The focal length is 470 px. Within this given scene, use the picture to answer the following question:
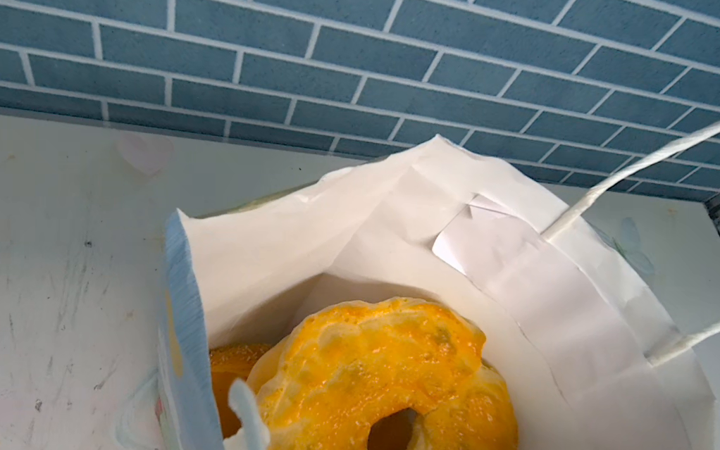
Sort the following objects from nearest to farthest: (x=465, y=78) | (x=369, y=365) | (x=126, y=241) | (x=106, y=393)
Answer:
(x=369, y=365), (x=106, y=393), (x=126, y=241), (x=465, y=78)

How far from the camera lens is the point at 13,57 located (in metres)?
0.414

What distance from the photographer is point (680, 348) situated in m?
0.182

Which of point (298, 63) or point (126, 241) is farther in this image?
point (298, 63)

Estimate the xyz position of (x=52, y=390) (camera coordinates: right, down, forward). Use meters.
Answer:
(-0.234, 0.116, 0.324)

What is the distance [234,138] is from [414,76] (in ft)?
0.650

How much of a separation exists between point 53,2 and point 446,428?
0.423m

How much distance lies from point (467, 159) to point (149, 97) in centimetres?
39.0

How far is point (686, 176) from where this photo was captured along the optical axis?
2.469 ft

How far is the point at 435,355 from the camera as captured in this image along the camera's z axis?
0.217 meters

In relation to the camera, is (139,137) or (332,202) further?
(139,137)

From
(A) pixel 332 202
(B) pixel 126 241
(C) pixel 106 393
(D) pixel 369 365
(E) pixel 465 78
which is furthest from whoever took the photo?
(E) pixel 465 78

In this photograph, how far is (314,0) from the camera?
426 mm

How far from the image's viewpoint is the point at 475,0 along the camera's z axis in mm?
455

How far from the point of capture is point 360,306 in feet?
0.738

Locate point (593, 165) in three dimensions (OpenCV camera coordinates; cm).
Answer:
(30.6, -6.6, 68.8)

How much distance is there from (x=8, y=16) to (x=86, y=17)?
2.42 inches

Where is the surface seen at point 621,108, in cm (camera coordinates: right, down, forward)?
(29.5, -11.7, 60.4)

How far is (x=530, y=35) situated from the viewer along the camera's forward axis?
1.626ft

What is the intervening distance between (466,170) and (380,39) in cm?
31.3

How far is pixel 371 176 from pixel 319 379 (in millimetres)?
87

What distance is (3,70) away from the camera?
42.1 cm

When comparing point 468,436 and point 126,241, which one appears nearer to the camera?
point 468,436
